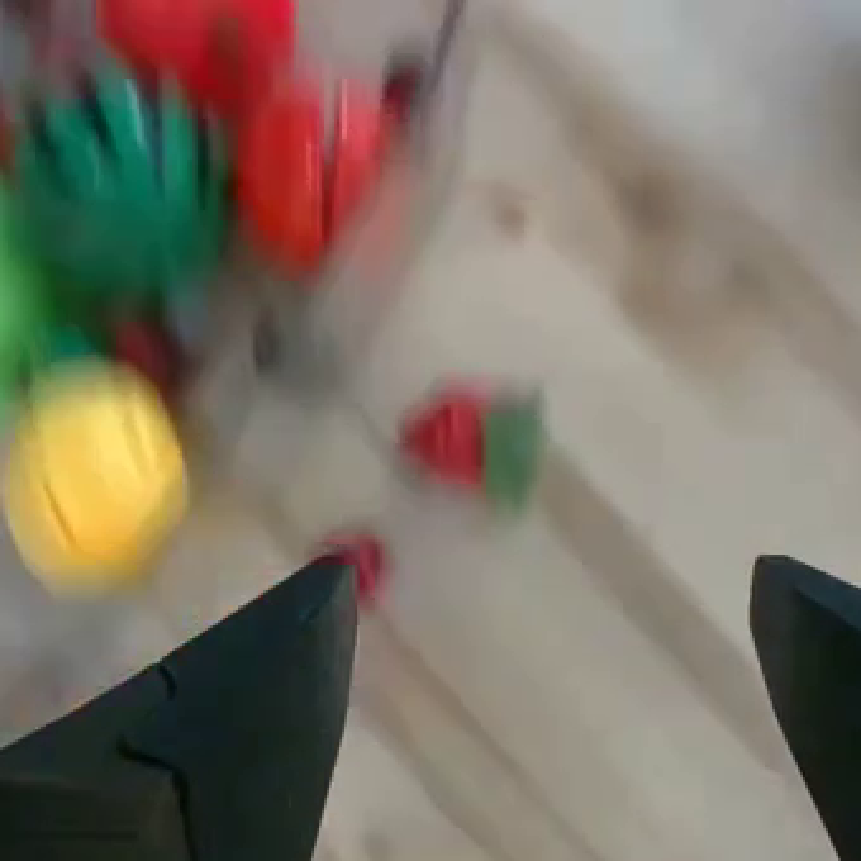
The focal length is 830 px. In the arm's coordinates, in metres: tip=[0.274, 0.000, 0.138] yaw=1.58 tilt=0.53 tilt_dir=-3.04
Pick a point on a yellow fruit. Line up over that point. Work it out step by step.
Yellow fruit: at (92, 479)
Spot straight below the gripper: (557, 592)
Offset right in the picture ≈ -0.123 m
Offset up in the picture ≈ 0.028 m
Picture right, in the arm's axes = (cos(yaw), sin(yaw)) = (cos(1.58), sin(1.58)) = (-0.009, 1.000)
Picture up, in the arm's axes = (-sin(yaw), cos(yaw)) = (-1.000, -0.009)
Move = offset right × picture right + offset up × picture up = -0.123 × (-0.009, 1.000) + 0.028 × (-1.000, -0.009) = (-0.027, -0.123) m
Target = tip + move = (0.274, 0.000) + (-0.027, -0.123) = (0.247, -0.123) m
Distance to move = √((-0.027)² + (-0.123)²) = 0.126 m
Lined up before the move (within 0.02 m)? 0.126 ≥ 0.02, so no
